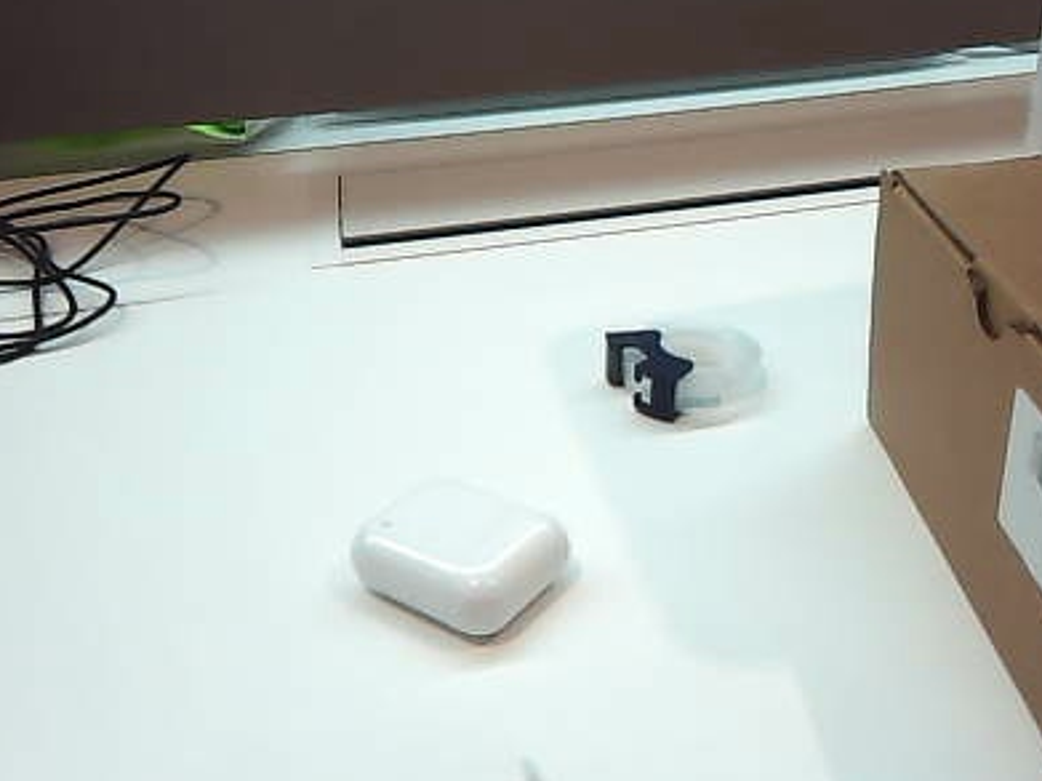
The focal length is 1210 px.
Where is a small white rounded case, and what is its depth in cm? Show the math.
Position in the image: (465, 555)
Edge pixels: (378, 514), (541, 592)
Size in pixels = √((541 − 378)² + (592 − 514)²) = 181 px
Actual size ≈ 5.1 cm
Depth = focal length × actual size / size in pixels = 1210 × 5.1 / 181 = 34.1 cm
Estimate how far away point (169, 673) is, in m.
0.311
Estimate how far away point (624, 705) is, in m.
0.298
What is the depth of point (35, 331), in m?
0.468
